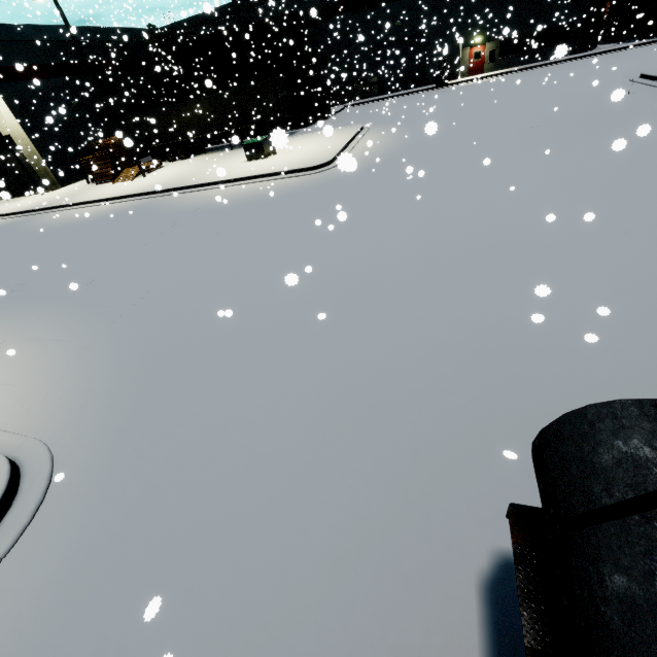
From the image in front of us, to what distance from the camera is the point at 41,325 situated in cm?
881

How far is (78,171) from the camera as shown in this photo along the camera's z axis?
99.8 feet

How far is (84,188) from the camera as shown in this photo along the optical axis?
83.9 feet

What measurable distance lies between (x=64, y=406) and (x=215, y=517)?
4.19m

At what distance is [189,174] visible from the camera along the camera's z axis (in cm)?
2122

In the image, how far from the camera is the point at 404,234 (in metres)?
8.78

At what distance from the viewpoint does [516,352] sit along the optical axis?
490 centimetres

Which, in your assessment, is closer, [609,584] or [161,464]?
[609,584]

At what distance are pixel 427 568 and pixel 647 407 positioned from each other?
8.43 ft

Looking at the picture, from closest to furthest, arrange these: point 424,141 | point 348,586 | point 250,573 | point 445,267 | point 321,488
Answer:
1. point 348,586
2. point 250,573
3. point 321,488
4. point 445,267
5. point 424,141

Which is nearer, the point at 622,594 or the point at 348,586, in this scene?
the point at 622,594

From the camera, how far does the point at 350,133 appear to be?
21351 millimetres

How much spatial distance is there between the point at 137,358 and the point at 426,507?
19.8 feet

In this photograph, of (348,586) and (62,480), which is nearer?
(348,586)

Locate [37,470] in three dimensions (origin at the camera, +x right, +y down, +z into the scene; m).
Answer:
(-4.30, 2.10, 4.87)

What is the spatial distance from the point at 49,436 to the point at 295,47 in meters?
35.9

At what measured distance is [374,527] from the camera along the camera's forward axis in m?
3.45

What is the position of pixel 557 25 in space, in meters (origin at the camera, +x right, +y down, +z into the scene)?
(20.90, -27.65, 30.08)

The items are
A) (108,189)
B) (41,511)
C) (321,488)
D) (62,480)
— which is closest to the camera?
(321,488)

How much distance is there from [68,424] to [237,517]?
152 inches

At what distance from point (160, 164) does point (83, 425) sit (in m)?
27.2

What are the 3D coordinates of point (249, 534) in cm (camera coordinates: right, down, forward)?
(-87, 228, 363)

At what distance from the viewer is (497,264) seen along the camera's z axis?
268 inches
